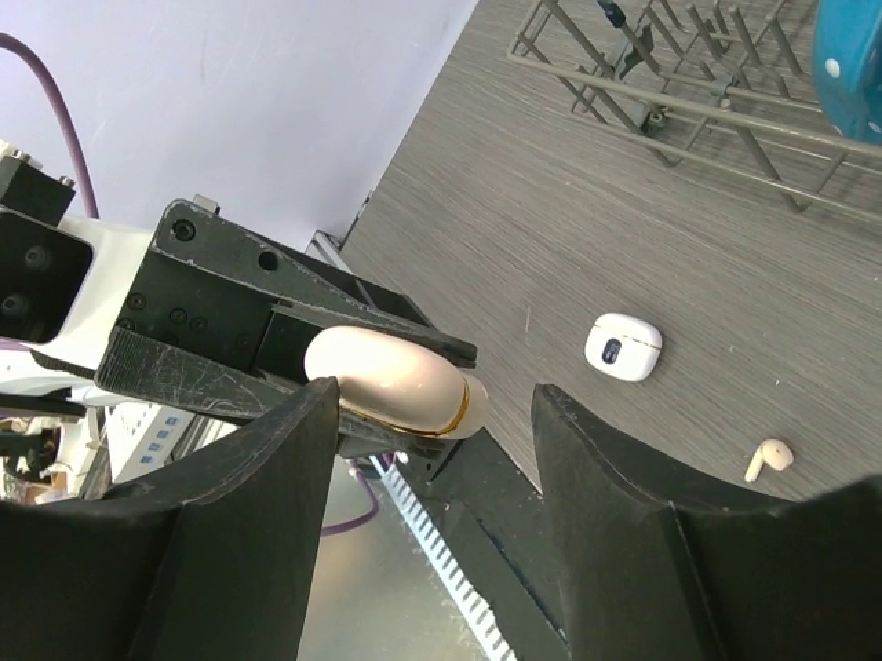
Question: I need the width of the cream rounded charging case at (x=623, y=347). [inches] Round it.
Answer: The width of the cream rounded charging case at (x=623, y=347) is 2 inches.

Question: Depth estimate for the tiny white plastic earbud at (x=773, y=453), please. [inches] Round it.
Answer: Measured from the camera, the tiny white plastic earbud at (x=773, y=453) is 12 inches away.

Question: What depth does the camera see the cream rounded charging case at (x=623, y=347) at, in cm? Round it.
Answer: The camera is separated from the cream rounded charging case at (x=623, y=347) by 38 centimetres.

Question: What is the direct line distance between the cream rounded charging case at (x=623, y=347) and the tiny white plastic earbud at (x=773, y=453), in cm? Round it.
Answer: From the cream rounded charging case at (x=623, y=347) to the tiny white plastic earbud at (x=773, y=453) it is 11 centimetres.

